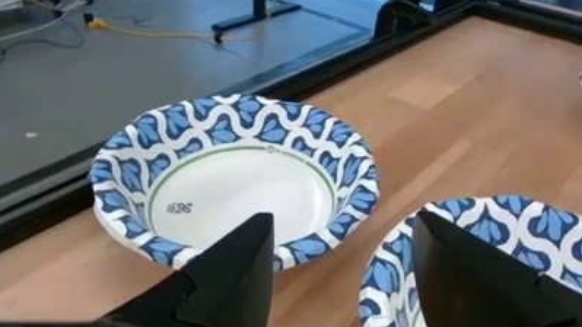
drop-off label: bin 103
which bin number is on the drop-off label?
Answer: The label says bin 103.
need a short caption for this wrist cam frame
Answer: Gripper over two patterned paper bowls
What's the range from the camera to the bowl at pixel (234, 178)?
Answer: The z-distance from the camera to the bowl at pixel (234, 178) is 35.1 cm.
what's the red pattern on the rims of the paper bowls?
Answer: it's blue and white, not red
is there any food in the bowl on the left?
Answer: No, it's empty apart from a small dark printed mark.
